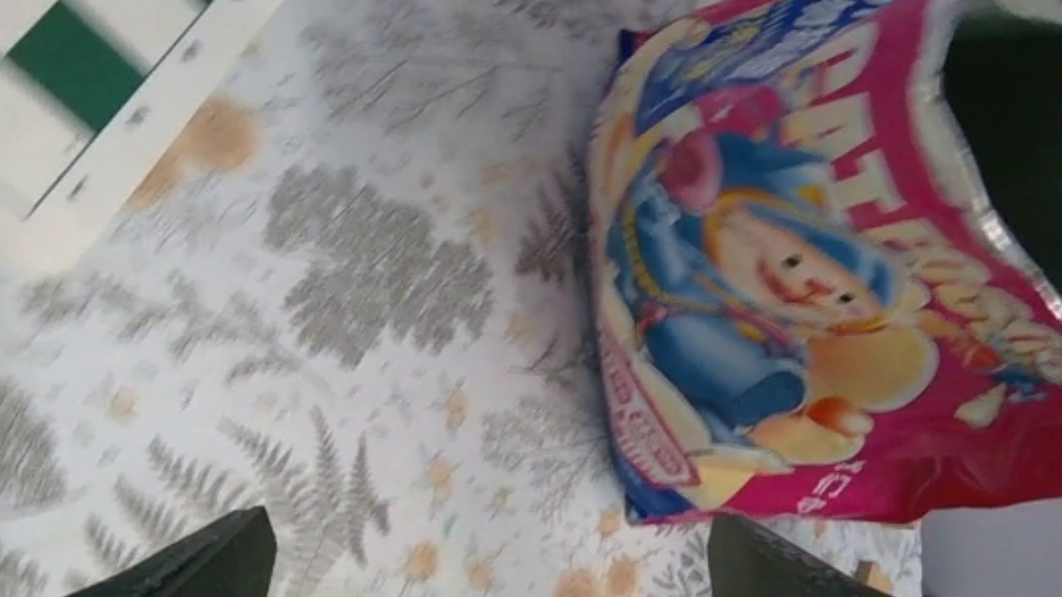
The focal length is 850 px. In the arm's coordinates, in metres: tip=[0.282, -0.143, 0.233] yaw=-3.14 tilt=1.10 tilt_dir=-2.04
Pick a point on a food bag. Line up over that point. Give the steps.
Food bag: at (859, 370)
Where the gripper would land: (92, 491)
Gap right in the picture ≈ 0.228 m
Gap up in the picture ≈ 0.048 m
Picture right, in the arm's axes = (cos(yaw), sin(yaw)) = (cos(-3.14), sin(-3.14)) = (-1.000, -0.002)
Picture up, in the arm's axes = (-sin(yaw), cos(yaw)) = (0.002, -1.000)
Move = gap right * picture right + gap up * picture up = 0.228 * (-1.000, -0.002) + 0.048 * (0.002, -1.000) = (-0.228, -0.048) m
Target = tip + move = (0.282, -0.143) + (-0.228, -0.048) = (0.054, -0.191) m
Length of the move = sqrt((-0.228)^2 + (-0.048)^2) = 0.233 m
Lined up already (within 0.02 m)? 0.233 >= 0.02, so no
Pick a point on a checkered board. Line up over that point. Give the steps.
Checkered board: at (2, 64)
Where the gripper would land: (92, 491)
Gap right in the picture ≈ -0.035 m
Gap up in the picture ≈ 0.149 m
Picture right, in the arm's axes = (cos(yaw), sin(yaw)) = (cos(-3.14), sin(-3.14)) = (-1.000, -0.002)
Picture up, in the arm's axes = (-sin(yaw), cos(yaw)) = (0.002, -1.000)
Move = gap right * picture right + gap up * picture up = -0.035 * (-1.000, -0.002) + 0.149 * (0.002, -1.000) = (0.035, -0.149) m
Target = tip + move = (0.282, -0.143) + (0.035, -0.149) = (0.317, -0.292) m
Length of the move = sqrt(0.035^2 + (-0.149)^2) = 0.153 m
Lined up already (within 0.02 m)? 0.153 >= 0.02, so no
